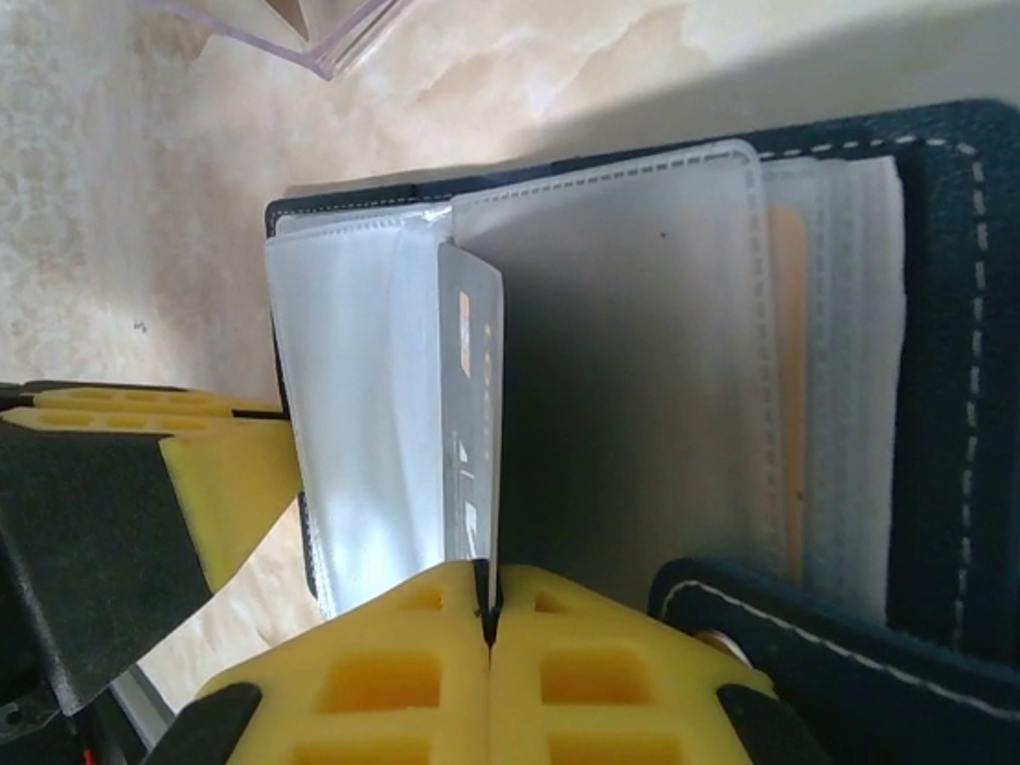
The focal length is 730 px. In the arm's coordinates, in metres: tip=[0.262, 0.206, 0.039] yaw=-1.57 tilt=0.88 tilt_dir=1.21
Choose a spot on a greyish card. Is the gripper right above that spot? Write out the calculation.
Greyish card: at (475, 416)
Going straight down, the gripper lands at: (603, 551)
Error right in the picture ≈ -0.012 m
Error up in the picture ≈ 0.022 m
Picture right, in the arm's axes = (cos(yaw), sin(yaw)) = (cos(-1.57), sin(-1.57)) = (0.001, -1.000)
Picture up, in the arm's axes = (-sin(yaw), cos(yaw)) = (1.000, 0.001)
Move = error right × picture right + error up × picture up = -0.012 × (0.001, -1.000) + 0.022 × (1.000, 0.001) = (0.022, 0.012) m
New position = tip + move = (0.262, 0.206) + (0.022, 0.012) = (0.284, 0.218) m
Distance to move = √(0.022² + 0.012²) = 0.025 m
Lined up (within 0.02 m)? 0.025 ≥ 0.02, so no
